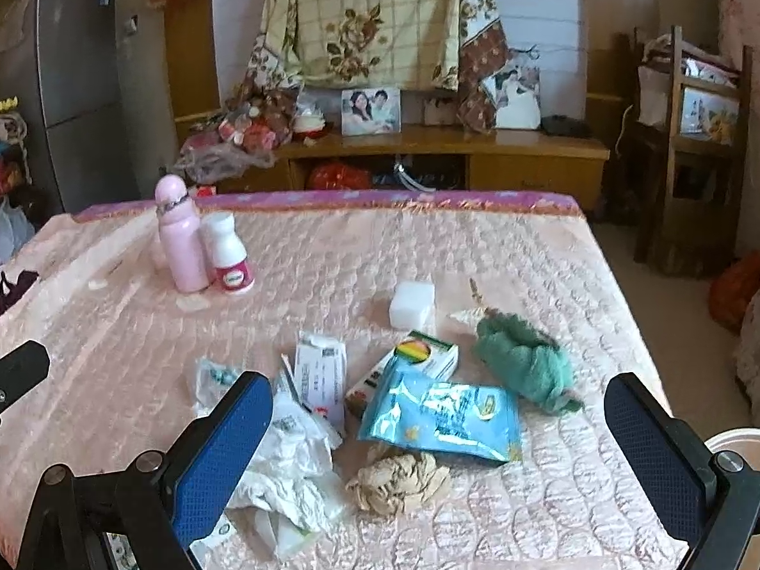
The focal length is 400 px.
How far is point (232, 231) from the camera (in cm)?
46.8
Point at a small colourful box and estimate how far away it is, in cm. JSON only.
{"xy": [422, 355], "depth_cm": 35.2}
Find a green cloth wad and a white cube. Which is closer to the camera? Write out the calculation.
Green cloth wad: at (522, 364), depth ≈ 32.1 cm
White cube: at (411, 305), depth ≈ 42.1 cm
Compare the depths: 32.1 < 42.1
Closer to the camera: green cloth wad
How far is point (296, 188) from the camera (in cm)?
157.2
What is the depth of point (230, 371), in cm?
32.9
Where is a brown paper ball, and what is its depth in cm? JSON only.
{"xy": [397, 480], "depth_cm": 22.7}
